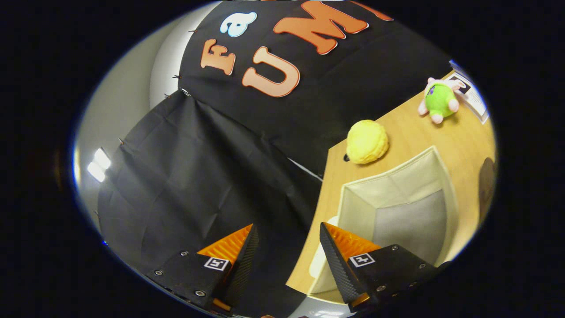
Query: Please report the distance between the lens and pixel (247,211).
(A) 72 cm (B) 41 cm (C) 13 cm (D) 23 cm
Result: A
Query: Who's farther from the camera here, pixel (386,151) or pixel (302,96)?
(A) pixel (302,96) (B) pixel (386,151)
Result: A
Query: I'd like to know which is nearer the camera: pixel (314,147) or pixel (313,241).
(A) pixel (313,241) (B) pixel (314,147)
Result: A
